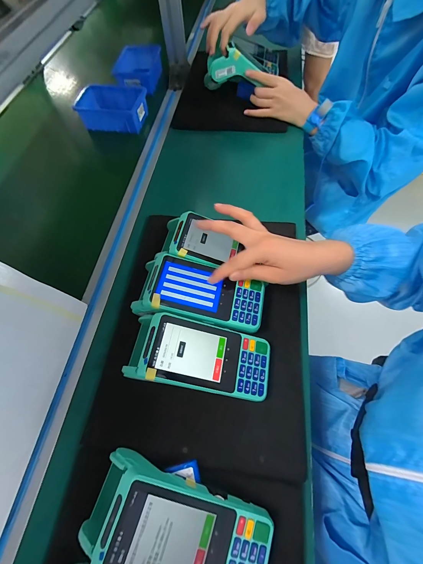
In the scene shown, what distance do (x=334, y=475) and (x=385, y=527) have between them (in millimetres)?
146

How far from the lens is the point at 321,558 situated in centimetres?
30.4

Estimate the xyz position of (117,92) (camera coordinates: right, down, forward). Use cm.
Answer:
(-21.0, -42.4, 57.2)

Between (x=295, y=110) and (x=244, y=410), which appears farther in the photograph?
(x=295, y=110)

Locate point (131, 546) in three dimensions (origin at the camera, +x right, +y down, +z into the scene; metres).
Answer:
(-0.067, 0.223, 0.215)

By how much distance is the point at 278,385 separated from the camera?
0.33 metres

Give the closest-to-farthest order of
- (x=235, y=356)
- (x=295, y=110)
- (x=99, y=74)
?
(x=235, y=356), (x=295, y=110), (x=99, y=74)

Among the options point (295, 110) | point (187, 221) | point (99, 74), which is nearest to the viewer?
point (187, 221)

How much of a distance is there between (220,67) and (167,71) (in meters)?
0.22

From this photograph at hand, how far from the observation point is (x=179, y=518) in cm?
22.5

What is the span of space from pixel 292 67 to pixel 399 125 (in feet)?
1.43

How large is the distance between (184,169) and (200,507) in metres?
0.57

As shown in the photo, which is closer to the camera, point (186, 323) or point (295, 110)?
point (186, 323)

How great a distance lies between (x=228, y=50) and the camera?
1.593 ft

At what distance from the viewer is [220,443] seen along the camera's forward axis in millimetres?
291

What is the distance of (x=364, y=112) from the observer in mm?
537

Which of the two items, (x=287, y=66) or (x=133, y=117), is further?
(x=287, y=66)

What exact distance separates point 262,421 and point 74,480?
8.62 inches

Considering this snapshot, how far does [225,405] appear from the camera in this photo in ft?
1.04

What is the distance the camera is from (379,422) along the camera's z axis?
0.790 feet

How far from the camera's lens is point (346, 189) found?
68.5 centimetres

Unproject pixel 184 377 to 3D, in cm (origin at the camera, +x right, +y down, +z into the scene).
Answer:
(-2.9, 10.5, 28.0)

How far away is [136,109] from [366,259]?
0.53 meters
